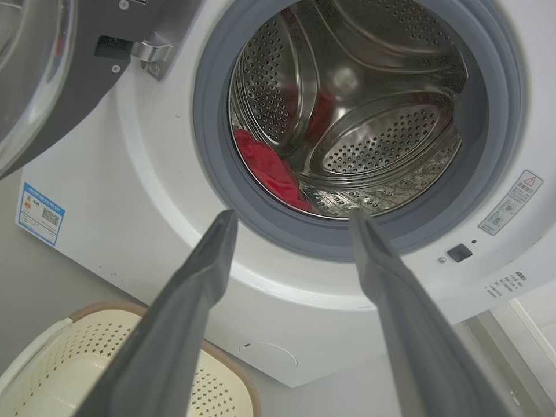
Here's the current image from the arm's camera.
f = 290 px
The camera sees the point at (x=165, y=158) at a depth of 36 cm.
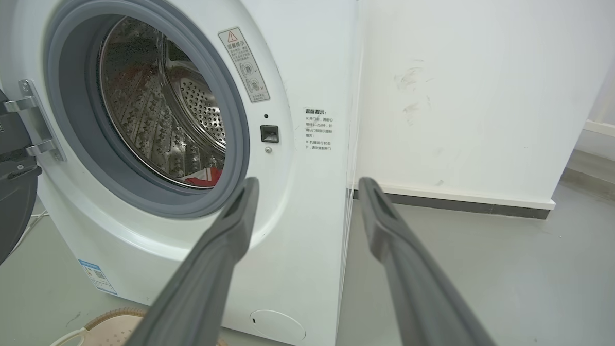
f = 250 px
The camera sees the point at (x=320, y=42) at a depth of 23 cm.
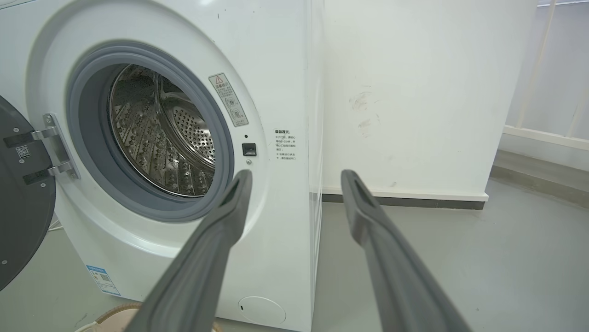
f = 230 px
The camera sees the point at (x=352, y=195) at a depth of 9 cm.
